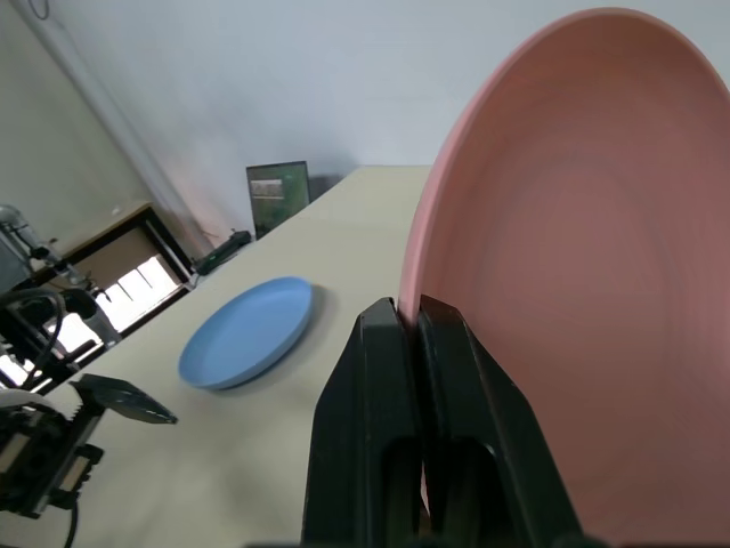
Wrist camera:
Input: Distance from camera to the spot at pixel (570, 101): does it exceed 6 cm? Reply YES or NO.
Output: YES
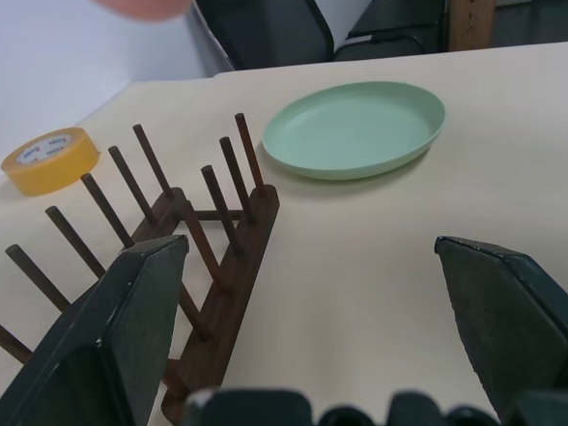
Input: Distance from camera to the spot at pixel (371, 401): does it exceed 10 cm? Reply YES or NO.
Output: YES
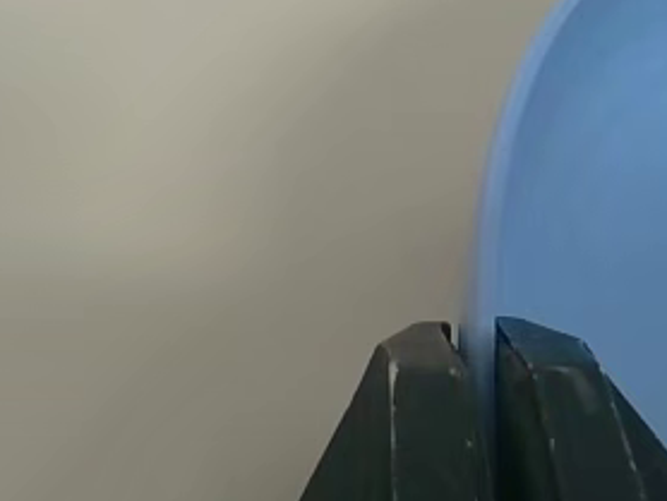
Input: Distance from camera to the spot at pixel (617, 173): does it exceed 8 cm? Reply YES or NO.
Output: YES
